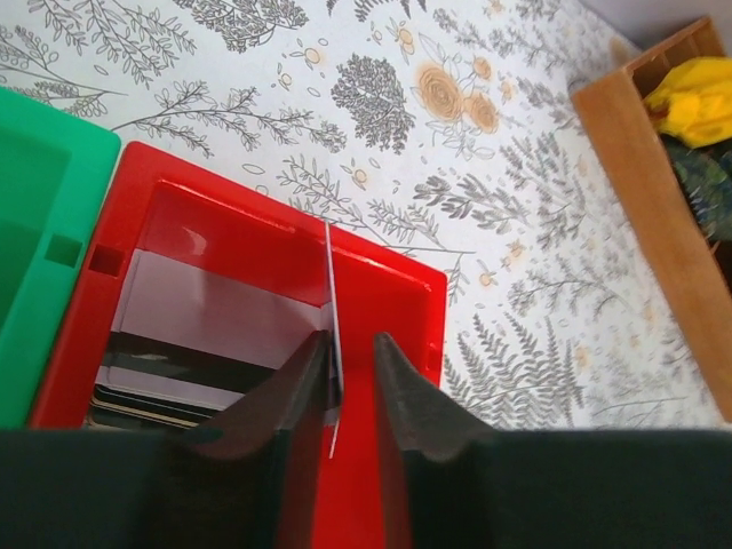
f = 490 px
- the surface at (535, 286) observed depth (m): 0.348
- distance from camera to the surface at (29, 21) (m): 0.195
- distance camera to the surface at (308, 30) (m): 0.277
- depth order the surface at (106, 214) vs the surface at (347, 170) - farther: surface at (347, 170)
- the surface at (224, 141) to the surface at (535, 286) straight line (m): 0.231
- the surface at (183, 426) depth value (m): 0.178
